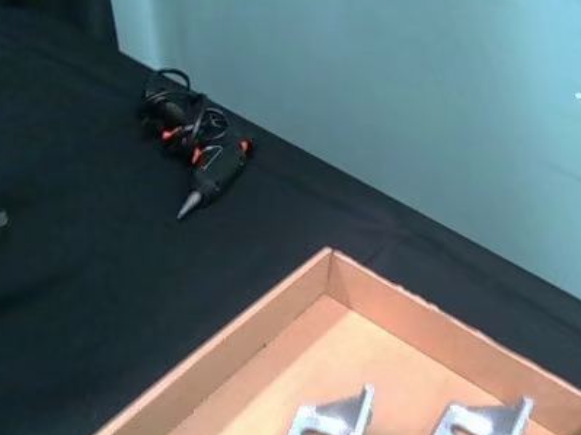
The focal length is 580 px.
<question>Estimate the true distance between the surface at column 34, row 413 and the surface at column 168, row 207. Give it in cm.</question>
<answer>19.7 cm</answer>
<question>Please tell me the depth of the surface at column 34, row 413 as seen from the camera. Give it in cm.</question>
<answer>31.5 cm</answer>
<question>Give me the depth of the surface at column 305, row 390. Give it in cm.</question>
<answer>33.8 cm</answer>
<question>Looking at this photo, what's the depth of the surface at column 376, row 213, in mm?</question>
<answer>486 mm</answer>
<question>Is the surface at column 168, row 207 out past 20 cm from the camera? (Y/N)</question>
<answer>Y</answer>
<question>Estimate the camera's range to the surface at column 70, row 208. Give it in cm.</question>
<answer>45.5 cm</answer>
